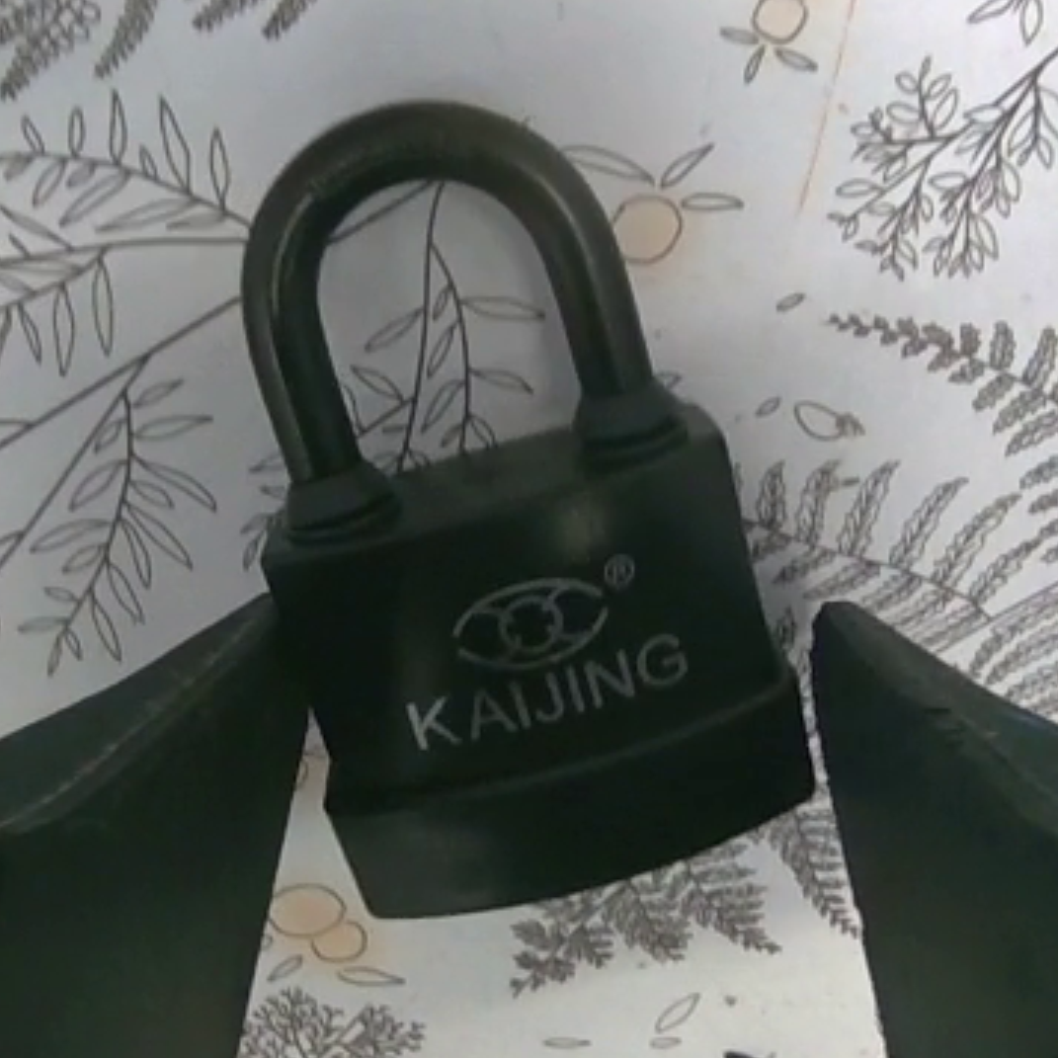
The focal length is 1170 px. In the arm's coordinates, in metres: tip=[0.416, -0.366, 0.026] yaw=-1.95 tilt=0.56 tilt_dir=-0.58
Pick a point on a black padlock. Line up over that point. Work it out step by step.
Black padlock: pixel (555, 700)
Going straight down, the gripper lands at: (558, 622)
Error right in the image ≈ -0.003 m
Error up in the image ≈ 0.002 m
Image right, in the arm's axes = (cos(yaw), sin(yaw)) = (cos(-1.95), sin(-1.95)) = (-0.370, -0.929)
Image up, in the arm's axes = (-sin(yaw), cos(yaw)) = (0.929, -0.370)
Move = error right × image right + error up × image up = -0.003 × (-0.370, -0.929) + 0.002 × (0.929, -0.370) = (0.003, 0.002) m
Goal = tip + move = (0.416, -0.366) + (0.003, 0.002) = (0.419, -0.364) m
Length of the move = √(0.003² + 0.002²) = 0.004 m
Lined up to begin with (within 0.02 m)? 0.004 < 0.02, so yes
